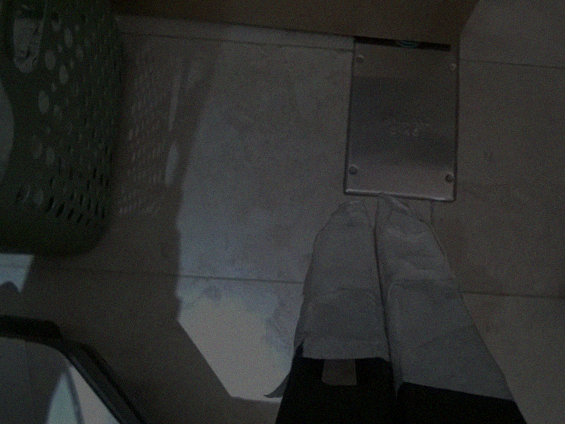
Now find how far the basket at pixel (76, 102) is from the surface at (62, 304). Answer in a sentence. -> The direct distance between the surface at (62, 304) and the basket at pixel (76, 102) works out to 27.8 cm.
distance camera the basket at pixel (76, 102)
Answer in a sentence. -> The image puts the basket at pixel (76, 102) at a depth of 58.3 cm.
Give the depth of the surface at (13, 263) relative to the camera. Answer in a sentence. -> The camera sees the surface at (13, 263) at a depth of 73.1 cm.
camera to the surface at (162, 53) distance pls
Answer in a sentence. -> Seen from the camera, the surface at (162, 53) lies at a depth of 77.1 cm.
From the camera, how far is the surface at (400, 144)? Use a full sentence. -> The distance between the camera and the surface at (400, 144) comes out to 74.0 cm.
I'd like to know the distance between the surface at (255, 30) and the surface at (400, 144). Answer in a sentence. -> distance from the surface at (255, 30) to the surface at (400, 144) is roughly 25.9 cm
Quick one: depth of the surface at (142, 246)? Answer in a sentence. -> The camera is separated from the surface at (142, 246) by 72.3 cm.
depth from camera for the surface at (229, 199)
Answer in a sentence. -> In camera coordinates, the surface at (229, 199) has a depth of 73.0 cm.
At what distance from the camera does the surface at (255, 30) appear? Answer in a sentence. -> Measured from the camera, the surface at (255, 30) is 77.5 cm away.
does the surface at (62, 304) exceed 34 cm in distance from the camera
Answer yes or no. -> yes
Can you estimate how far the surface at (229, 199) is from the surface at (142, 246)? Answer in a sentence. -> Measured point to point, the surface at (142, 246) and the surface at (229, 199) are 12.8 cm apart.
